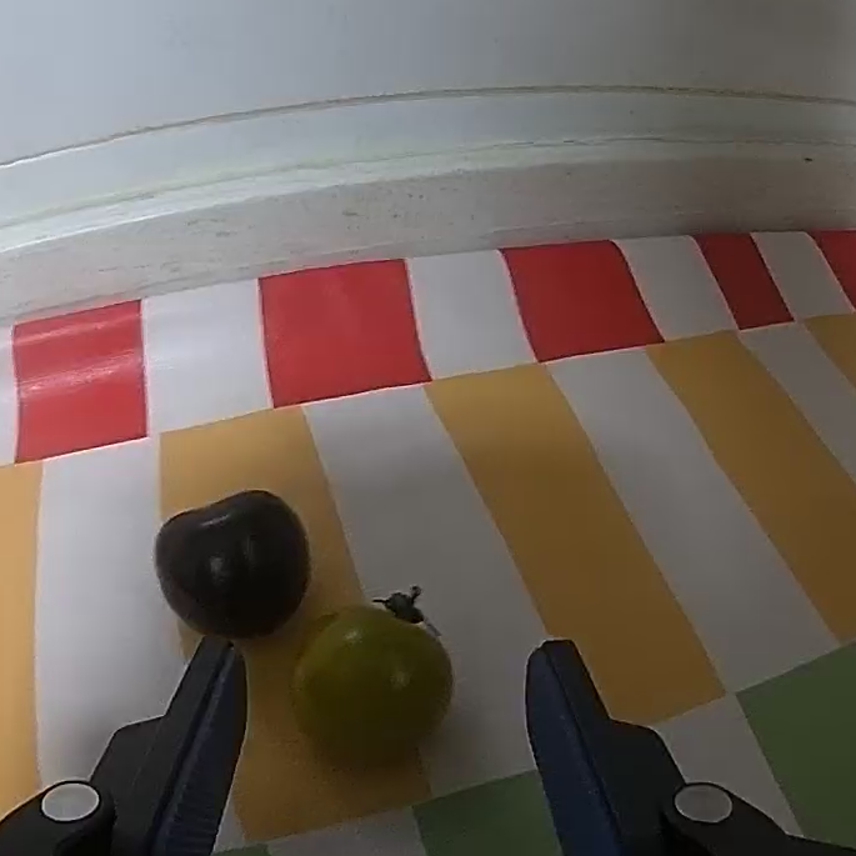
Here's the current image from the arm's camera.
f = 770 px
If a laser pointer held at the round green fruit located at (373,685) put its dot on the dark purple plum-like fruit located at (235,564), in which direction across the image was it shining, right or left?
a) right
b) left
b) left
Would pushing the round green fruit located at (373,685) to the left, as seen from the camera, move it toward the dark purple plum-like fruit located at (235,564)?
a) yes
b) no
a) yes
